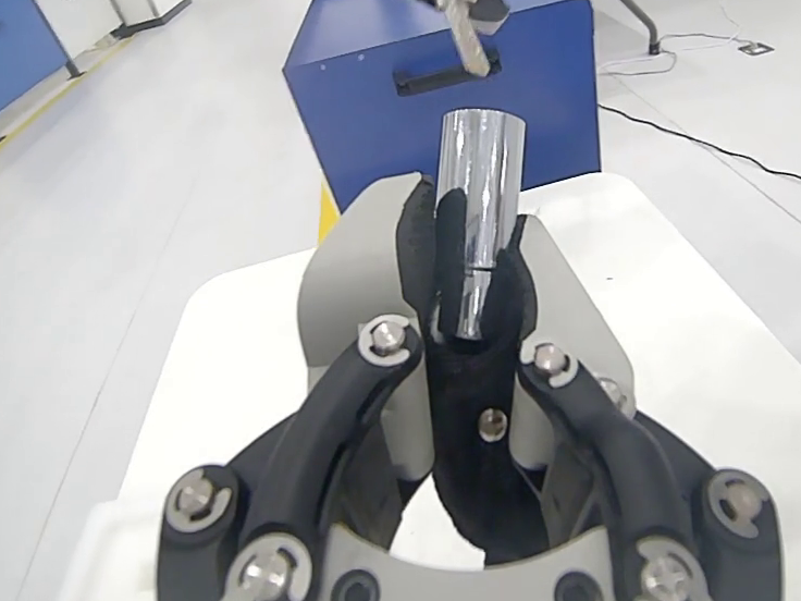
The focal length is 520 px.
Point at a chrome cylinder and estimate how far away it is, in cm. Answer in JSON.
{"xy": [482, 143], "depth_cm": 11.8}
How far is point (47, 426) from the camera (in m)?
1.333
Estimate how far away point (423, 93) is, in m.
0.694
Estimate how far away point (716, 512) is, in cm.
7.0
